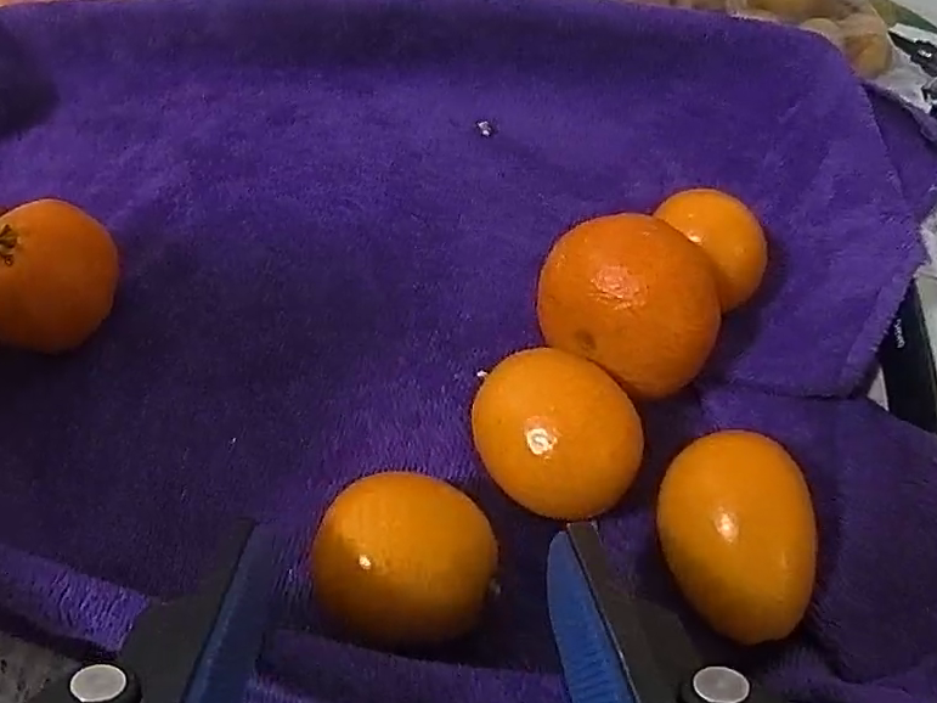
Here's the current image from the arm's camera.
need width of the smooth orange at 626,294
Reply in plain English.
The physical width of the smooth orange at 626,294 comes out to 4.0 cm.
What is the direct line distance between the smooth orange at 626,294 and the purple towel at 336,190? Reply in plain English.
The segment joining the smooth orange at 626,294 and the purple towel at 336,190 has a length of 10.5 cm.
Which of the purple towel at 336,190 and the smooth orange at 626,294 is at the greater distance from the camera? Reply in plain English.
Between the smooth orange at 626,294 and the purple towel at 336,190, the one that lies farther from the camera is the purple towel.
